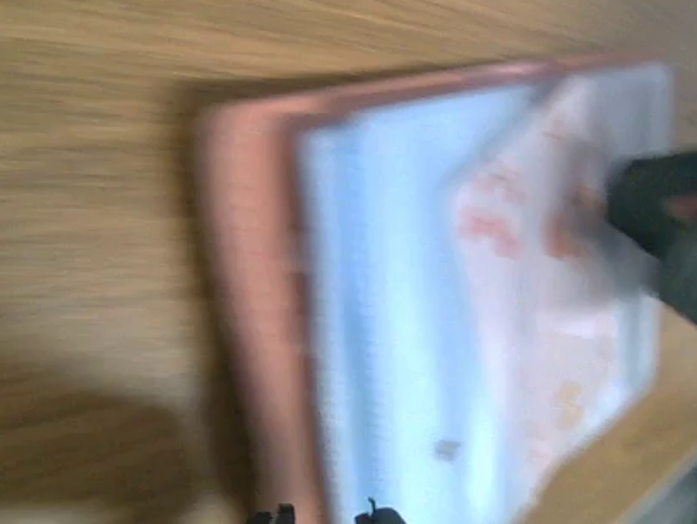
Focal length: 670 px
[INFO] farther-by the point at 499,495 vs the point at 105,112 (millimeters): 65
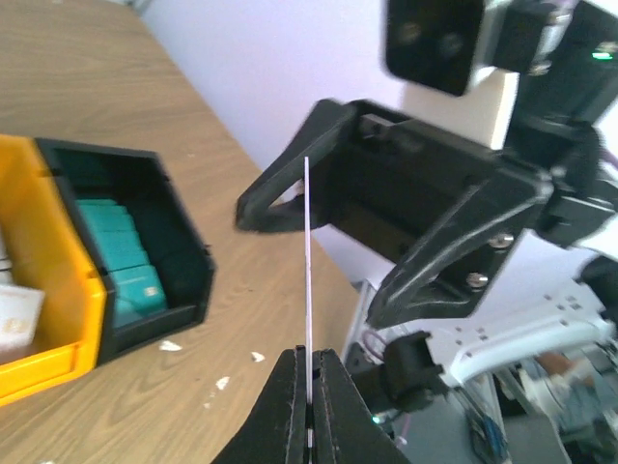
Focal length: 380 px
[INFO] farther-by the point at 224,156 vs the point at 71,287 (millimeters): 390
